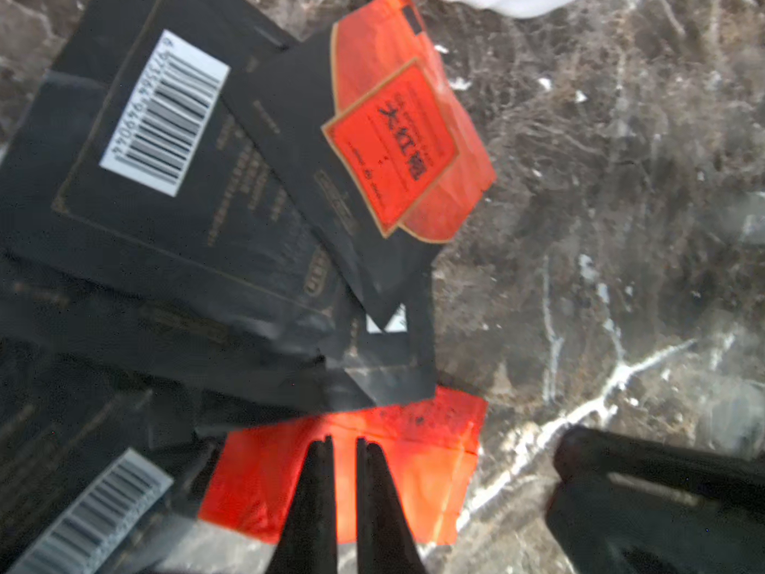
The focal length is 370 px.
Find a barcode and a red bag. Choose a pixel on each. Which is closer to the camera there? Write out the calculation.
Barcode: at (155, 139), depth ≈ 8.4 cm
Red bag: at (428, 432), depth ≈ 13.5 cm
Depths: 8.4 < 13.5
Closer: barcode
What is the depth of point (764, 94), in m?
0.31
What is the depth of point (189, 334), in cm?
8.7
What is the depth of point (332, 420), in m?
0.11
